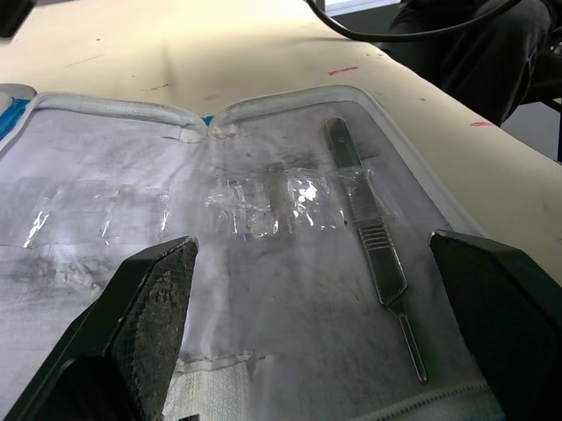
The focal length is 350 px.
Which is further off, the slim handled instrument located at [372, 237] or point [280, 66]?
Point [280, 66].
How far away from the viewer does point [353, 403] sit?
7.4 cm.
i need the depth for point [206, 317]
9.2 cm.
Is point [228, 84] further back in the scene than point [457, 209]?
Yes.
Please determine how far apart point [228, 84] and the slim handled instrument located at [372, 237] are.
14.5 cm.
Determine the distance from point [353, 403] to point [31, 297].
8.9 cm.
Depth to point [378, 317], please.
8.8 cm.
